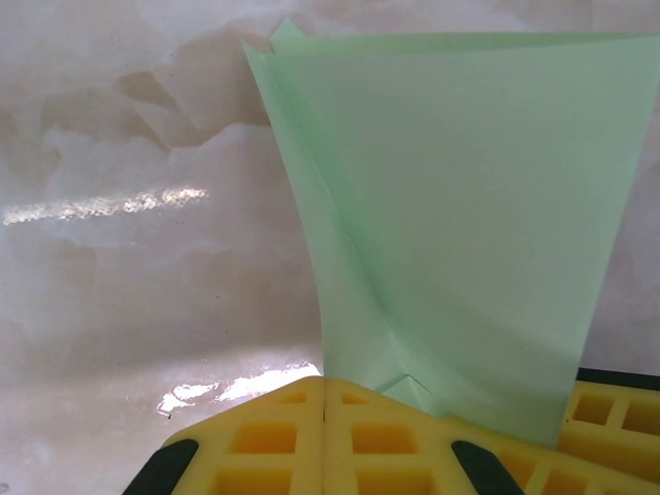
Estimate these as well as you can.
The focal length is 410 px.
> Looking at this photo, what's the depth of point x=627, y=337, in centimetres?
approx. 14.5 centimetres
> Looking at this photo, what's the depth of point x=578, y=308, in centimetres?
approx. 8.3 centimetres
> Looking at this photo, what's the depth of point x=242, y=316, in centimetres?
approx. 11.9 centimetres
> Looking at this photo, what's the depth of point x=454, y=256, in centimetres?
approx. 9.3 centimetres
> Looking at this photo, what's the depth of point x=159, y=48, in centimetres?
approx. 10.2 centimetres
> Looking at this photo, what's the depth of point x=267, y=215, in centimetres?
approx. 11.5 centimetres
